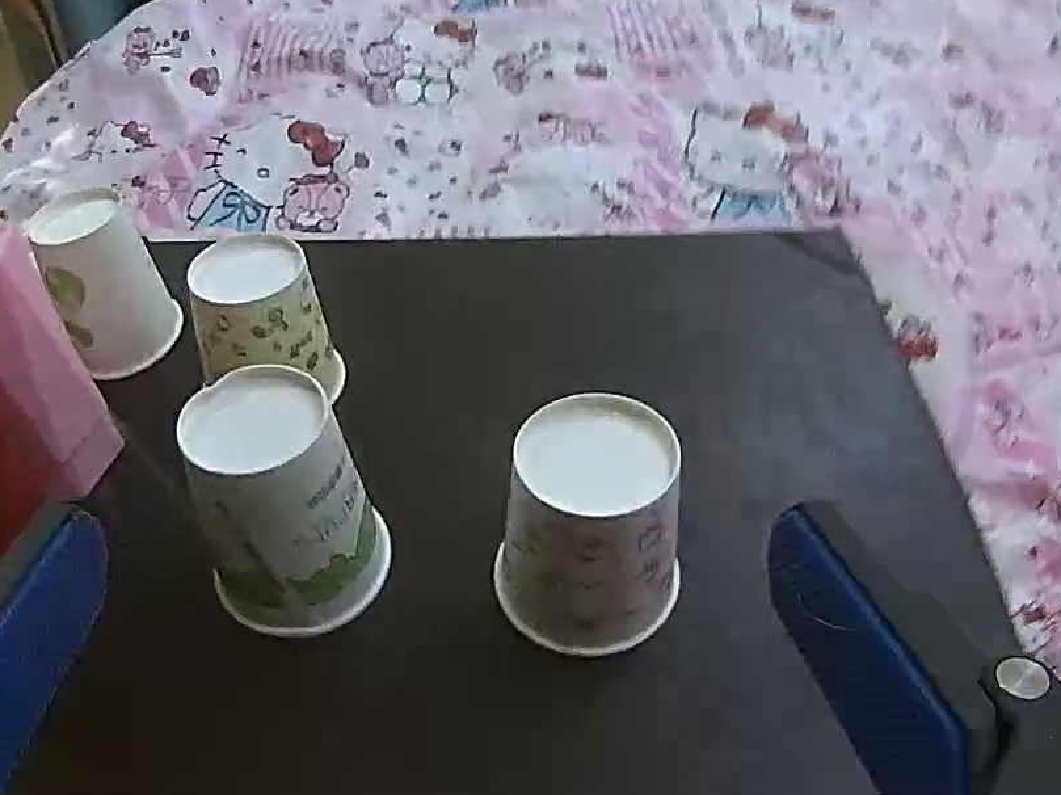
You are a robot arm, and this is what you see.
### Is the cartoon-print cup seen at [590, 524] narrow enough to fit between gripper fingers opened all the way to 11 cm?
yes

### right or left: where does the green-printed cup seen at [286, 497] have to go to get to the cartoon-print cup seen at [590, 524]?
right

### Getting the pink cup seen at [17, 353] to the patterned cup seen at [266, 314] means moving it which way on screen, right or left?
right

